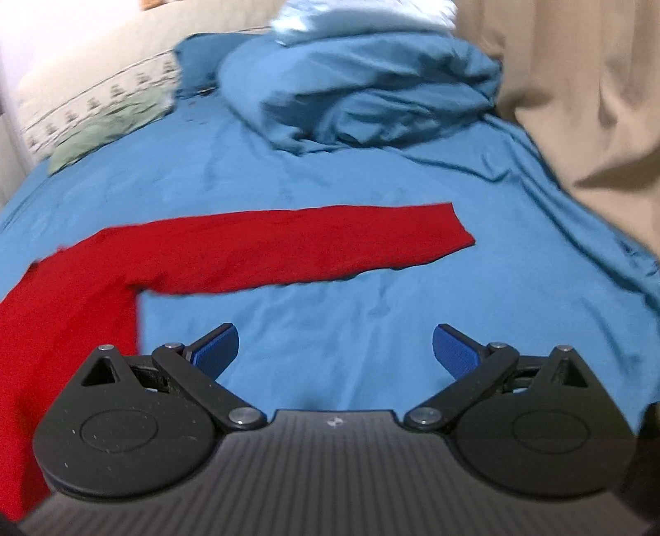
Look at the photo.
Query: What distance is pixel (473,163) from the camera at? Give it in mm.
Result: Roughly 456 mm.
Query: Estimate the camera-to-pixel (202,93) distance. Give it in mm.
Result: Roughly 1191 mm.
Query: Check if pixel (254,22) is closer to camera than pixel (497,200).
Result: No.
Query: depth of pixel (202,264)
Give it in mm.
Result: Roughly 336 mm.
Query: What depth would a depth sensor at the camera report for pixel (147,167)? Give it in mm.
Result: Roughly 665 mm.
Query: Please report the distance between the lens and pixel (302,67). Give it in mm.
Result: Roughly 480 mm.
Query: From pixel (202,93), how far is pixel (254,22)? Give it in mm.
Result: Roughly 515 mm.
